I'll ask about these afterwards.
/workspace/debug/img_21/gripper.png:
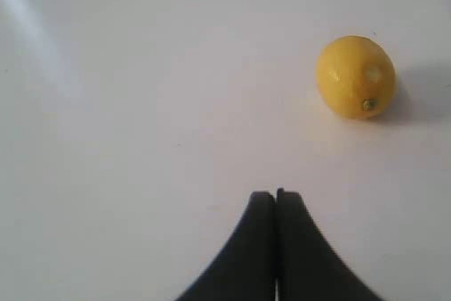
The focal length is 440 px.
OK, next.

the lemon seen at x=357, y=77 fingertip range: 179 mm
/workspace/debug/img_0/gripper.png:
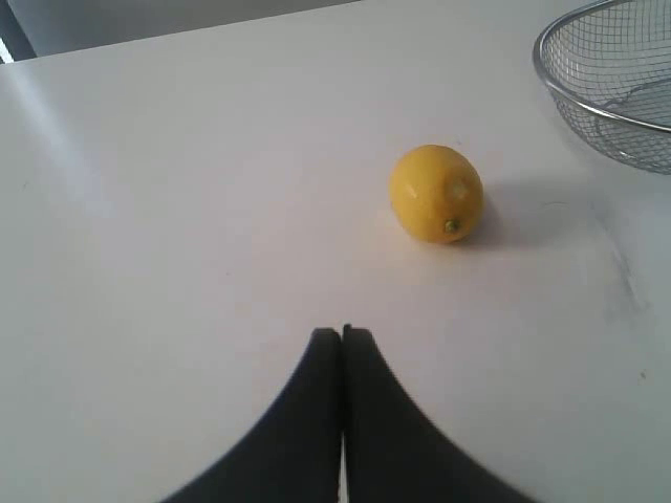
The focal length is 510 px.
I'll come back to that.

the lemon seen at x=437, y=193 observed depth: 282 mm
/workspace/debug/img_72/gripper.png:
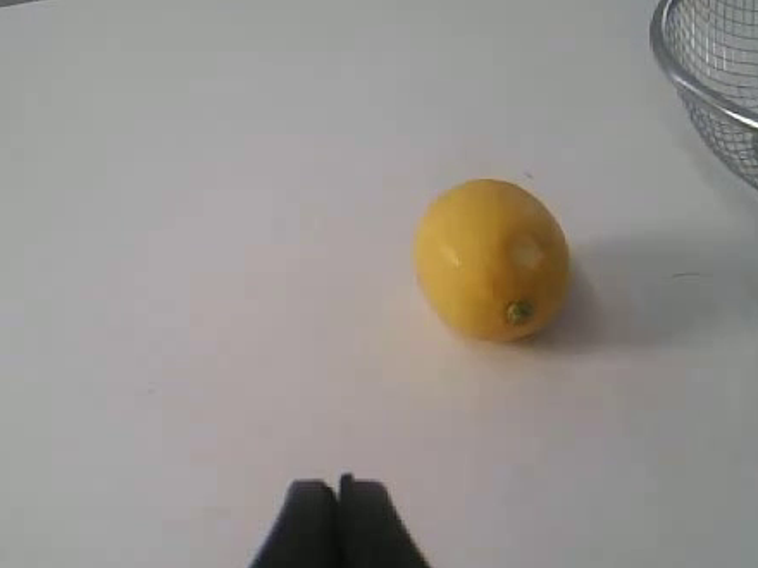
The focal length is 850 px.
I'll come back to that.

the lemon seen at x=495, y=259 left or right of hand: right
